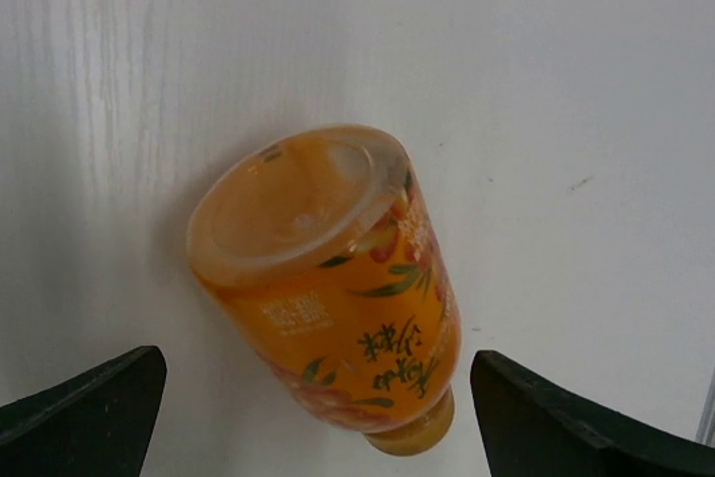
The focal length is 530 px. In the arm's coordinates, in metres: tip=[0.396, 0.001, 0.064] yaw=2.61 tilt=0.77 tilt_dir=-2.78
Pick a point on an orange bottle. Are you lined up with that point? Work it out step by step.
Orange bottle: pixel (312, 245)
Going straight down, the gripper lands at: (316, 360)
Error right in the picture ≈ -0.012 m
Error up in the picture ≈ 0.037 m
Picture right, in the arm's axes = (cos(yaw), sin(yaw)) = (cos(2.61), sin(2.61)) = (-0.862, 0.507)
Picture up, in the arm's axes = (-sin(yaw), cos(yaw)) = (-0.507, -0.862)
Move = error right × picture right + error up × picture up = -0.012 × (-0.862, 0.507) + 0.037 × (-0.507, -0.862) = (-0.008, -0.038) m
New position = tip + move = (0.396, 0.001) + (-0.008, -0.038) = (0.388, -0.037) m
Distance to move = √((-0.008)² + (-0.038)²) = 0.039 m
Lined up (within 0.02 m)? 0.039 ≥ 0.02, so no
